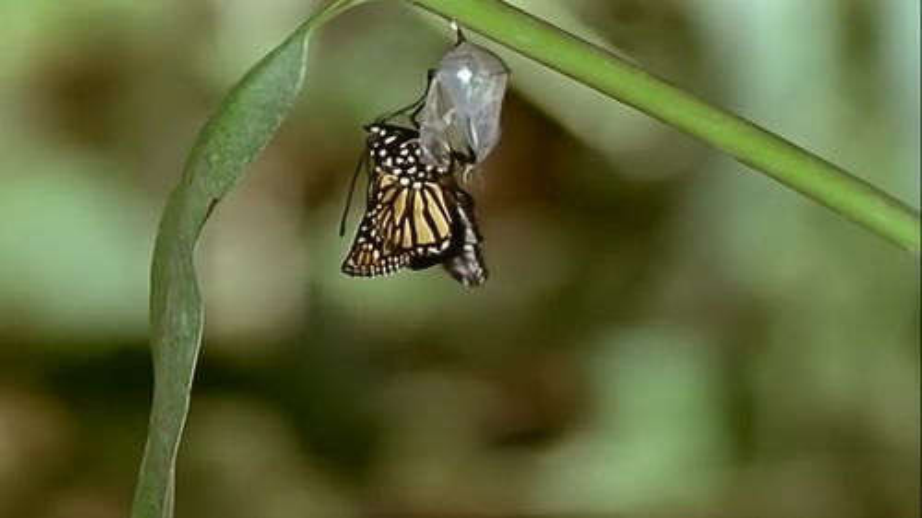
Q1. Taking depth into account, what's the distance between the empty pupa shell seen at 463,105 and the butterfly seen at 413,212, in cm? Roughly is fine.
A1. about 5 cm

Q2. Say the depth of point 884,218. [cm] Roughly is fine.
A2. about 41 cm

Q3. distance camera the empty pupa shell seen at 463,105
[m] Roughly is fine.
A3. about 0.51 m

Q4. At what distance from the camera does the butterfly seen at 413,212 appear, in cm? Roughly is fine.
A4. about 55 cm

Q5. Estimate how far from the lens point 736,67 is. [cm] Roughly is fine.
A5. about 81 cm

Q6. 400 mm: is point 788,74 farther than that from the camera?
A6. yes

